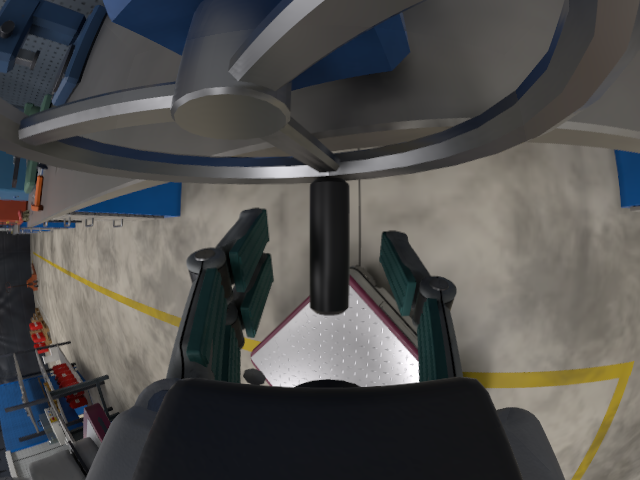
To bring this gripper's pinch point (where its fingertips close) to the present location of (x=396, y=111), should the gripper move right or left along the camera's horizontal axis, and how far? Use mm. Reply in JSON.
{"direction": "right", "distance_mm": 35}

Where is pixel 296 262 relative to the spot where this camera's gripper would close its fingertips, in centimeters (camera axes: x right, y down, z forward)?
(-10.1, 8.3, 100.3)

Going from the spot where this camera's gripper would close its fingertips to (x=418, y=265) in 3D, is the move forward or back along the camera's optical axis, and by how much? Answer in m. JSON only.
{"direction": "back", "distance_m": 0.022}

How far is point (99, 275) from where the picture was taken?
213.0 cm

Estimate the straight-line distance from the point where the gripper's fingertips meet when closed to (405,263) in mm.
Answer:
39

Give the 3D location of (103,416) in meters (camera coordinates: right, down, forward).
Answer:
(-0.274, 0.223, 0.216)

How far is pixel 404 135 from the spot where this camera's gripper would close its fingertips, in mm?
78

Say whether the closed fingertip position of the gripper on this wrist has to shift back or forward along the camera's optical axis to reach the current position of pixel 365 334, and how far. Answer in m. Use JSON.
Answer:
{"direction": "forward", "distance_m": 0.634}

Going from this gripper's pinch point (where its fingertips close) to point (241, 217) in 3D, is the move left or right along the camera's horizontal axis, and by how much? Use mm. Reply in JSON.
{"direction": "left", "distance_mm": 40}

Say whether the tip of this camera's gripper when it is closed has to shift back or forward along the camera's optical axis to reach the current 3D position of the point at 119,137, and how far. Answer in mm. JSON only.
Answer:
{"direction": "forward", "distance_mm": 117}

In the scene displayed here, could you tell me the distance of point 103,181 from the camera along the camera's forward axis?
26.7 centimetres

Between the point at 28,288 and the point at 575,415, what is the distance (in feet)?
42.80

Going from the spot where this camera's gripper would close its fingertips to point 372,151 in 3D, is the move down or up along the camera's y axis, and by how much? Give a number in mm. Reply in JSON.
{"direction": "up", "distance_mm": 48}

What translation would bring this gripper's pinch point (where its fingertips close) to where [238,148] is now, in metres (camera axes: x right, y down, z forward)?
(-0.055, -0.069, 0.031)

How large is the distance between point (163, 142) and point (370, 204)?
2.827 feet

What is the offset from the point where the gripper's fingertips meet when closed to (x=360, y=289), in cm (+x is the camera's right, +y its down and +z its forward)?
(11.4, 13.2, 64.5)

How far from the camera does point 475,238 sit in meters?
0.84

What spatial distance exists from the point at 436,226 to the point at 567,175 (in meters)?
0.56

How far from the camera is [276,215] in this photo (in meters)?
1.17

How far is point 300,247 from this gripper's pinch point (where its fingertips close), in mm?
997
